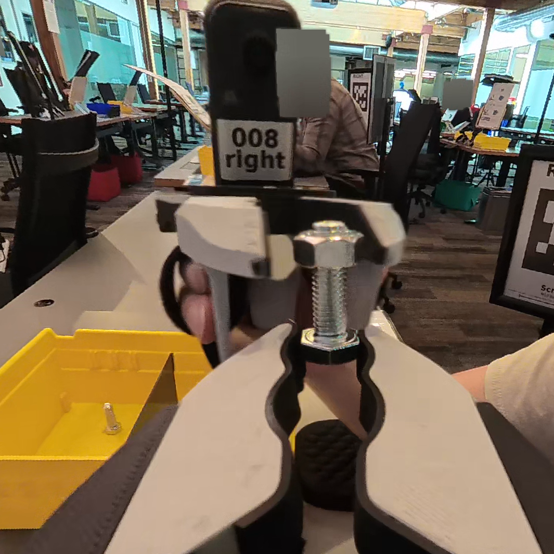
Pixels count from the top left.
Q: Checking: how far is point x=342, y=250 from point x=456, y=276 in mm?
A: 3130
Q: Find the depth of point x=95, y=240. [mm]
A: 1323
Q: Tell me which of point x=501, y=268 and point x=342, y=250 is more distant from the lens.
A: point x=501, y=268
